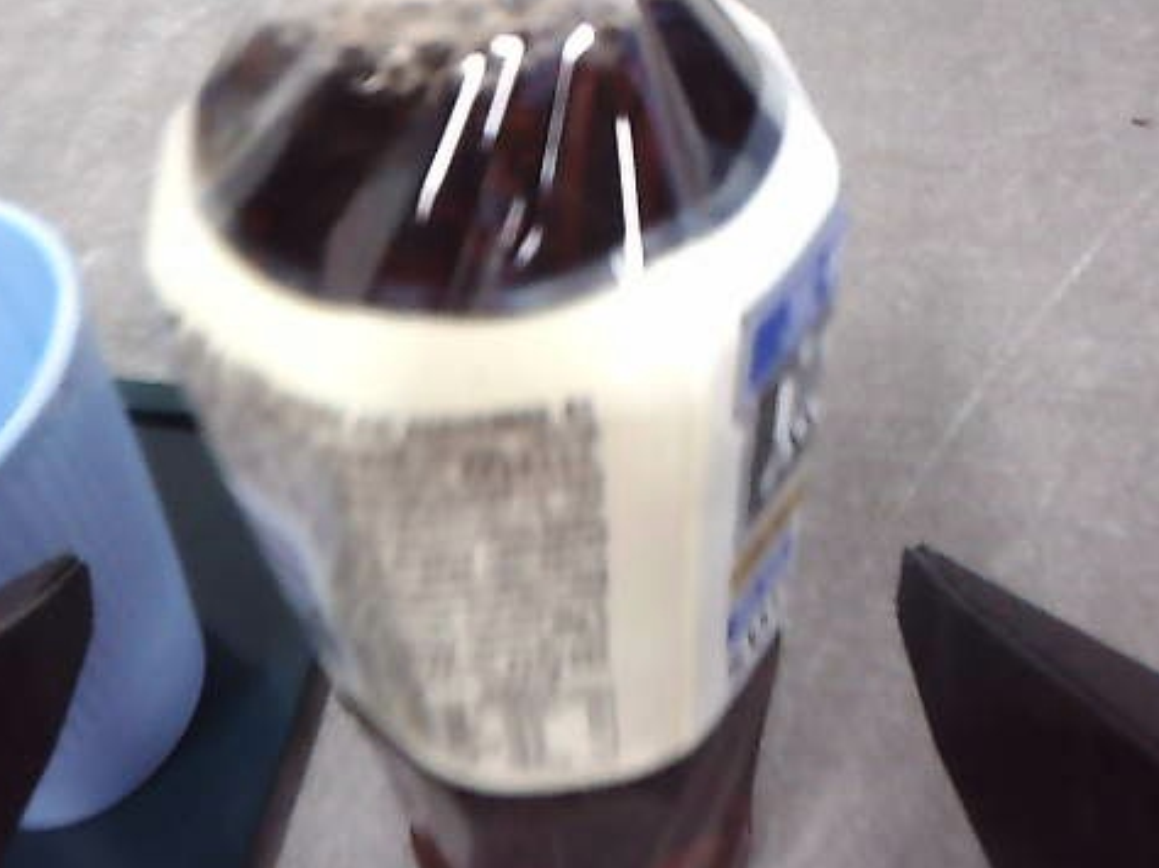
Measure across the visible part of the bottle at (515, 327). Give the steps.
Real span: about 5.4 cm
Endpoints: (182, 327), (822, 327)
Span in the image = 822 - 182 = 640 px
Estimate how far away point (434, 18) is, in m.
0.07
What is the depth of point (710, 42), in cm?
8.9
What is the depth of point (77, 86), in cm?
40.9
